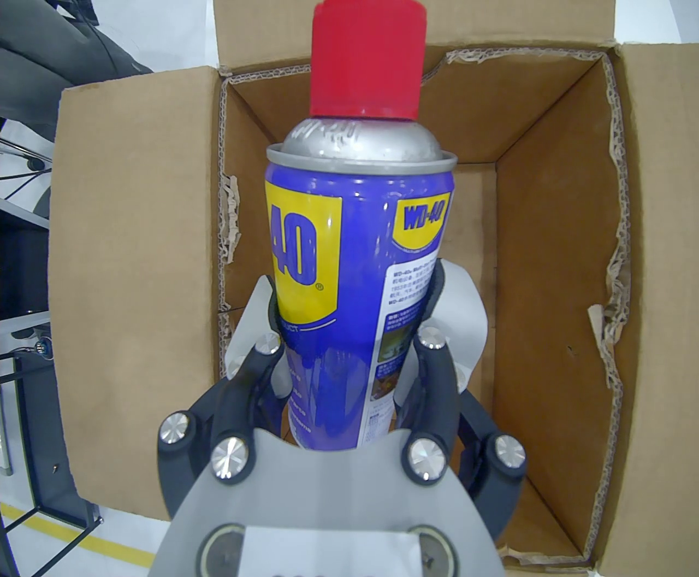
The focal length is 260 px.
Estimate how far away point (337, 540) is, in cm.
4.3
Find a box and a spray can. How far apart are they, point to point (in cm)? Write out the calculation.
Box: pixel (552, 284), depth ≈ 18.1 cm
Spray can: pixel (350, 240), depth ≈ 7.0 cm
Offset across the image ≈ 15.3 cm
Depth offset = 18.1 - 7.0 = 11.1 cm
Distance = √(offset across the image² + depth offset²) = √(15.3² + 11.1²) = 18.9 cm
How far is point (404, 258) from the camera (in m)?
0.076
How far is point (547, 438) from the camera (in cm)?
18.1
